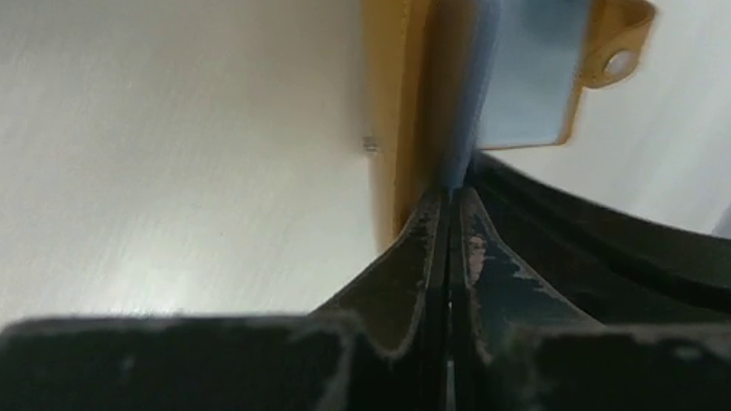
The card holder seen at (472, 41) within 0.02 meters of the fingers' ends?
no
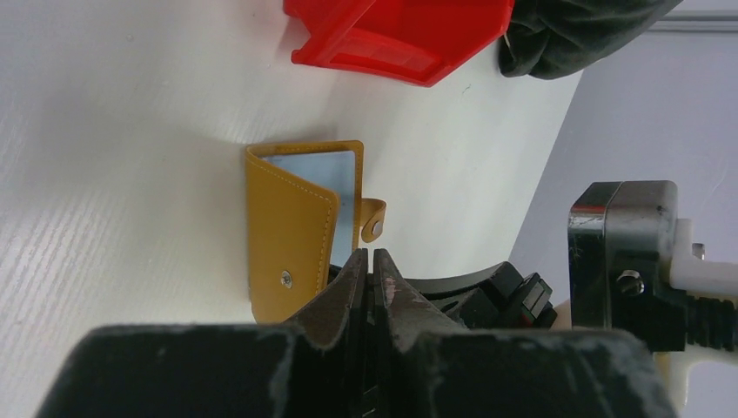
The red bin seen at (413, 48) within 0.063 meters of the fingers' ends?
no
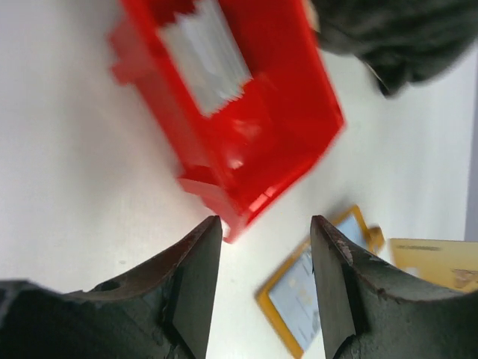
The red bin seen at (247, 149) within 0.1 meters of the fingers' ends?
no
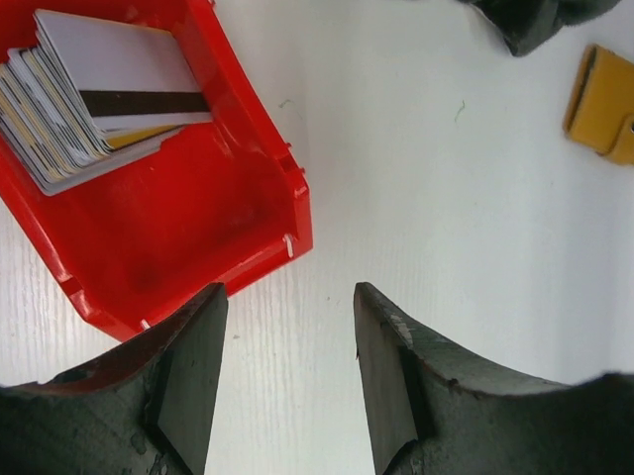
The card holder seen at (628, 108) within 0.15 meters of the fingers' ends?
no
